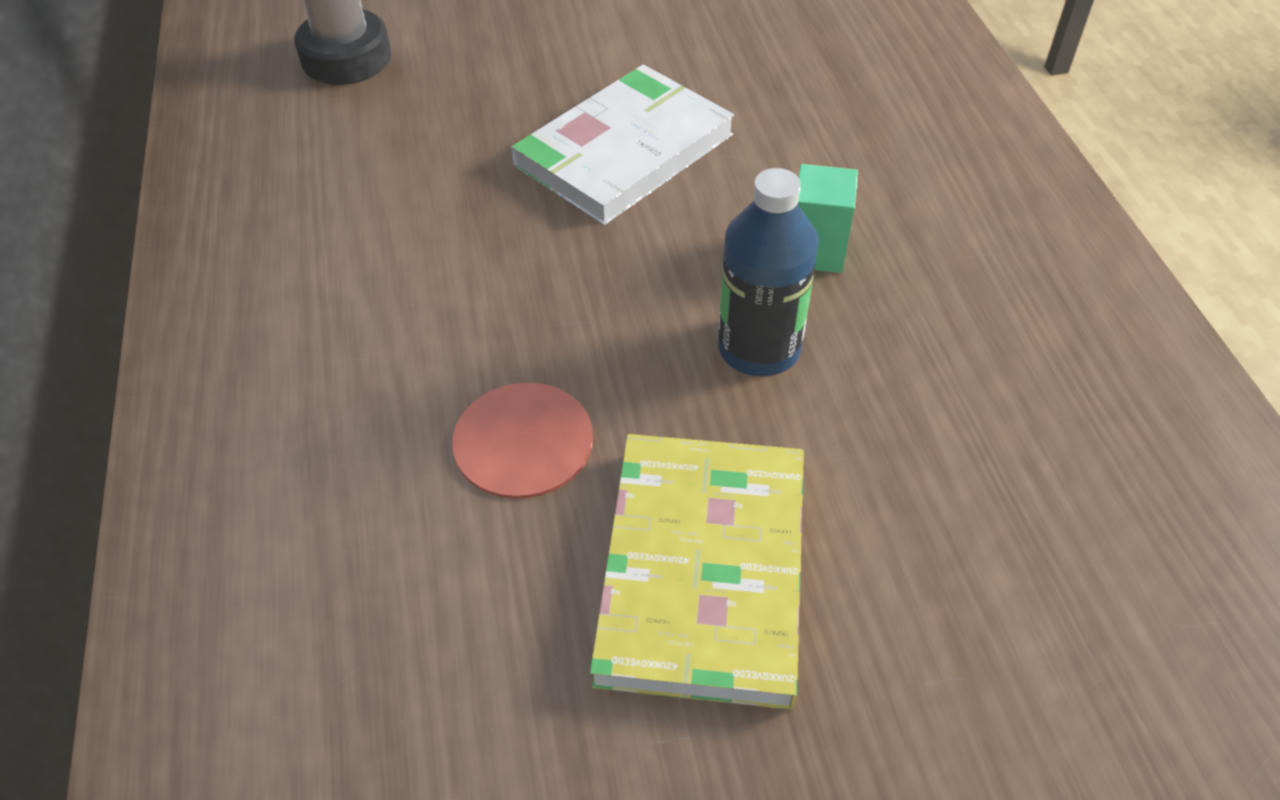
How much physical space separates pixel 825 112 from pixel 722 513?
481 mm

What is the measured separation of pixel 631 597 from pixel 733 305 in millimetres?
228

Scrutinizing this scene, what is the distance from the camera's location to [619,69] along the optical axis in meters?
1.062

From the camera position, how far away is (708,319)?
848 mm

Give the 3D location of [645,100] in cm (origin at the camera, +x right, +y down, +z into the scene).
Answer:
(0.5, -28.0, 99.2)

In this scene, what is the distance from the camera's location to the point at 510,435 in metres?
0.773

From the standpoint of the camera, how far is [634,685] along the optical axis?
0.650m

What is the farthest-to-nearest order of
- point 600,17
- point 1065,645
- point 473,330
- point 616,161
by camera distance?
1. point 600,17
2. point 616,161
3. point 473,330
4. point 1065,645

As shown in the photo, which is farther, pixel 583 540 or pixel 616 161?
pixel 616 161

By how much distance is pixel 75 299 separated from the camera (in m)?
0.973

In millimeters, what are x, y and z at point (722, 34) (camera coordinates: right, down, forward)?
(85, -379, 1098)

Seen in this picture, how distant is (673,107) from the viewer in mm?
984

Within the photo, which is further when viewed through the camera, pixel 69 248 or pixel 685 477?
pixel 69 248

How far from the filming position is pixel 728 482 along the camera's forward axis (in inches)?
28.46

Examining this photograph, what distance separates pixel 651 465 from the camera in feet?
2.404

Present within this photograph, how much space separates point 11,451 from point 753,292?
567mm

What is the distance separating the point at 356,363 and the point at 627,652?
33.2 centimetres
